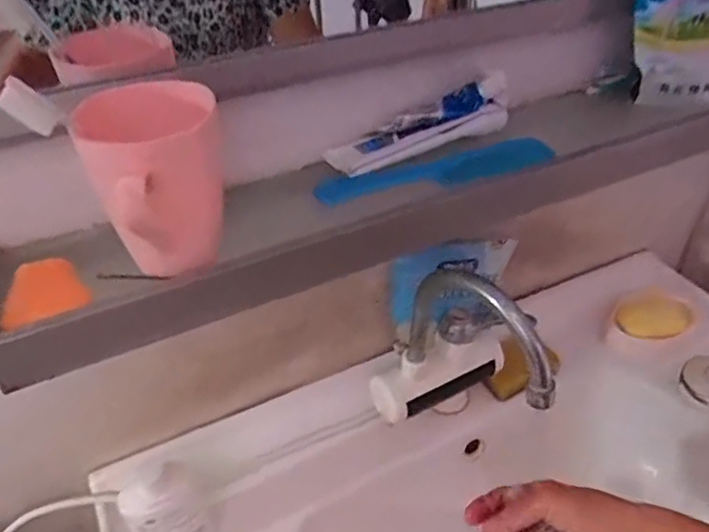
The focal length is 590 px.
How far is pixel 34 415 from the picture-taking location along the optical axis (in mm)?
604

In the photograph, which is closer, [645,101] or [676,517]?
[676,517]

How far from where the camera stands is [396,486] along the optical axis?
2.240 feet

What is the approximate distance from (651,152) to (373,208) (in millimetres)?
293

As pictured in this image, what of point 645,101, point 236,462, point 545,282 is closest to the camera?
point 645,101

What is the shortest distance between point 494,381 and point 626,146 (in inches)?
12.19

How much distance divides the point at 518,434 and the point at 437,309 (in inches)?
8.66

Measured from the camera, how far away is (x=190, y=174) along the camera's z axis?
1.224 feet

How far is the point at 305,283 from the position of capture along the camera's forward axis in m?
0.447

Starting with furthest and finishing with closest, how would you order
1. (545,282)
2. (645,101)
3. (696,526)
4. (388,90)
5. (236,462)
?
(545,282) → (236,462) → (645,101) → (388,90) → (696,526)

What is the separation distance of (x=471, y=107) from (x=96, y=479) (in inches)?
20.65

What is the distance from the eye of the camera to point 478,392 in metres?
0.706

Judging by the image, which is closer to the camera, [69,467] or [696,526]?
[696,526]

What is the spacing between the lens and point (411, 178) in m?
0.497

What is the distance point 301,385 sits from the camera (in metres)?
0.683

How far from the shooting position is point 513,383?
0.703 meters

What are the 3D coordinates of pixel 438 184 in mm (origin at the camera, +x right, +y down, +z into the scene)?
(69, -67, 492)

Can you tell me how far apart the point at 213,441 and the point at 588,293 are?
51.3 centimetres

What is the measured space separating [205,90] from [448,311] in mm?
345

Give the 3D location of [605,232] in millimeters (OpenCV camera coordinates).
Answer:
(322, -43, 762)

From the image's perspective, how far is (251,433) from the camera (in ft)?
2.246

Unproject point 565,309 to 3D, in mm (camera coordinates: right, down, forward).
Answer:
(272, 56, 766)
